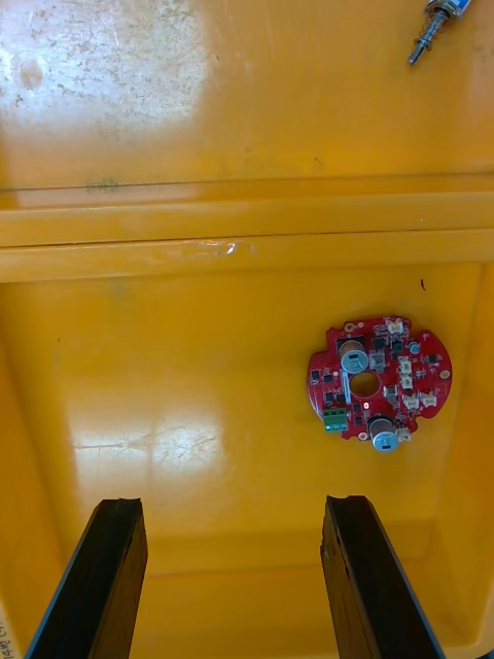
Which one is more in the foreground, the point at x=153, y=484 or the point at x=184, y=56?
The point at x=184, y=56.
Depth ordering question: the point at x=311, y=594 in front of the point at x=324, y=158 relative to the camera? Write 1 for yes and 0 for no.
0
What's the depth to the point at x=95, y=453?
Around 289mm.
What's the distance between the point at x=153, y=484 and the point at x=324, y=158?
Around 252mm.
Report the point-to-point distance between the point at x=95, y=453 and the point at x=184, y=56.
Around 257mm.
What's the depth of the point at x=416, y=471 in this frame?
Around 304mm.
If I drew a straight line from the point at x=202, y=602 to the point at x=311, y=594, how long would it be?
Around 88mm.
